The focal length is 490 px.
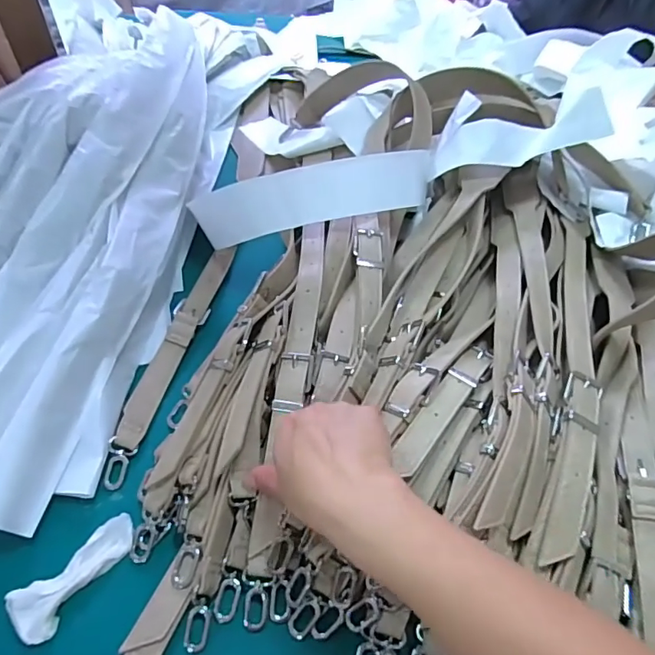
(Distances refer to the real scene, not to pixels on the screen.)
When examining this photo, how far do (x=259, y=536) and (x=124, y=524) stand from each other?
0.116 m

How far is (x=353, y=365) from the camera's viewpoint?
427 millimetres

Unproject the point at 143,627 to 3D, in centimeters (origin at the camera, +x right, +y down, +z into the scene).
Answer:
(-13.4, 21.8, 35.8)

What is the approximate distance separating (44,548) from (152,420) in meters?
0.129

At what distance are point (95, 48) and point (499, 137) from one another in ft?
1.778

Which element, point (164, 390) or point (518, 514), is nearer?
point (518, 514)

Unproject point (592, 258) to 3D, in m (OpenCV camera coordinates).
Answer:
(0.311, -0.081, 0.580)

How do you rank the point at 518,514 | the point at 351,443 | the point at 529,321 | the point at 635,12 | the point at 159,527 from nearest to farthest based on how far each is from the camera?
1. the point at 351,443
2. the point at 518,514
3. the point at 159,527
4. the point at 529,321
5. the point at 635,12

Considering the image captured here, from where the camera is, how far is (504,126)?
58.2cm

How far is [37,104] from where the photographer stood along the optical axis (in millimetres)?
492

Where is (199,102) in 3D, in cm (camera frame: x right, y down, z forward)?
(-17.0, -30.0, 65.7)

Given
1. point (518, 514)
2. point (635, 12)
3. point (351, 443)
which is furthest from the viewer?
point (635, 12)

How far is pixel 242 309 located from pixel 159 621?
0.858 ft

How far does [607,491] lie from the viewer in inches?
15.61

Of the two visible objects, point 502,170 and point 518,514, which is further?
point 502,170

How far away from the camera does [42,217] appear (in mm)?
466

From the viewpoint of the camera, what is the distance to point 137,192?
535mm

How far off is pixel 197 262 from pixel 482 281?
0.341m

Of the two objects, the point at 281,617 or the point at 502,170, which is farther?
the point at 502,170

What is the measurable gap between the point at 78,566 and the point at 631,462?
46.0 cm

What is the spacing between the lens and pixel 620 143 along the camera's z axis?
2.203ft

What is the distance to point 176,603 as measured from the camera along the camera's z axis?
36.9 cm

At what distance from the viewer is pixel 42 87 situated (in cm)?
51.2
